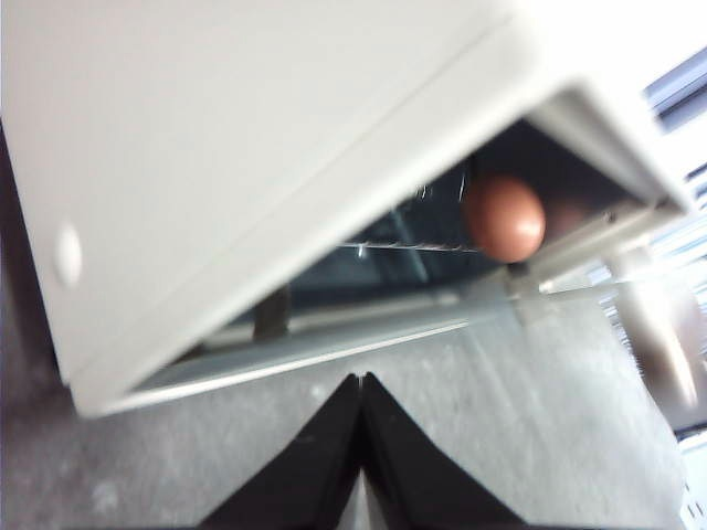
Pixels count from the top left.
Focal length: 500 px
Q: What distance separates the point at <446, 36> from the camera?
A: The depth is 83 mm.
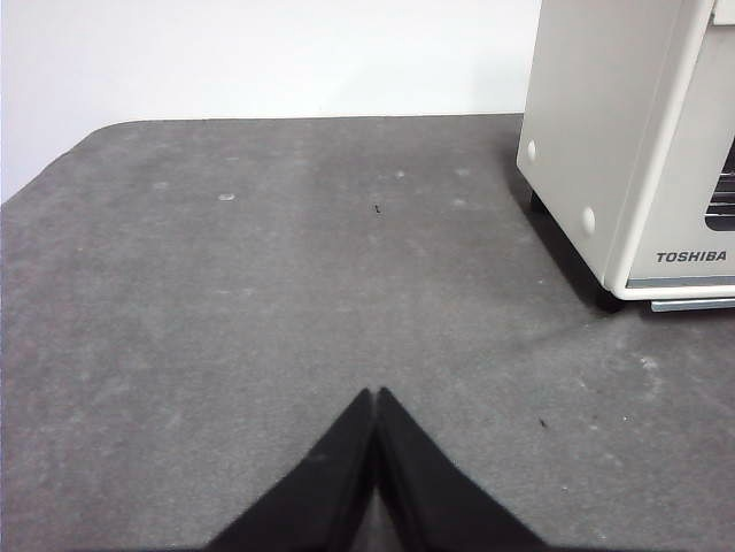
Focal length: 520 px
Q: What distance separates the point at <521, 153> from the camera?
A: The depth is 465 mm.
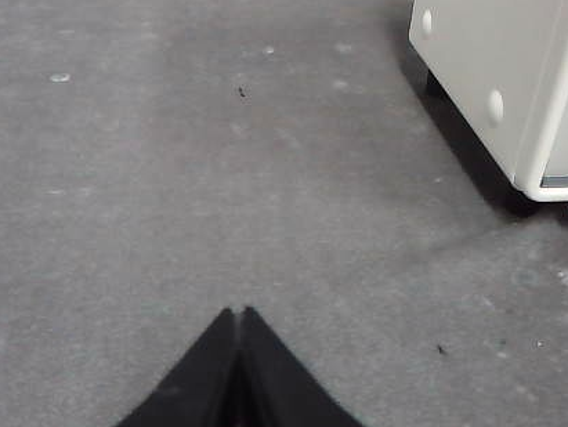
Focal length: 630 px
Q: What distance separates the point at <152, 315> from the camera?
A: The depth is 282 mm.
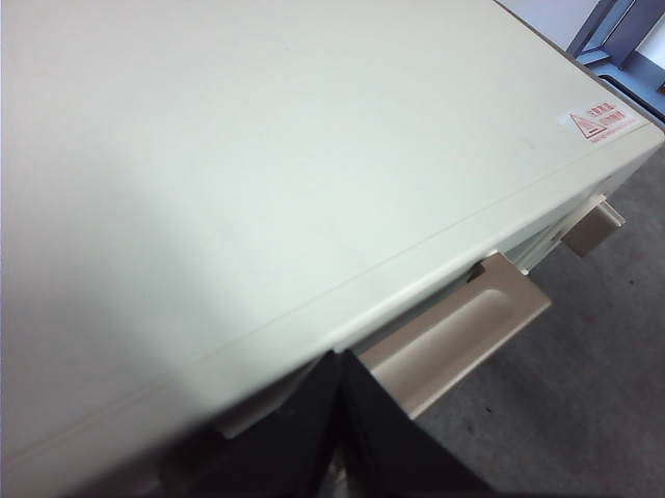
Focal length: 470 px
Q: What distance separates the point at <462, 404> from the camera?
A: The depth is 351 mm.
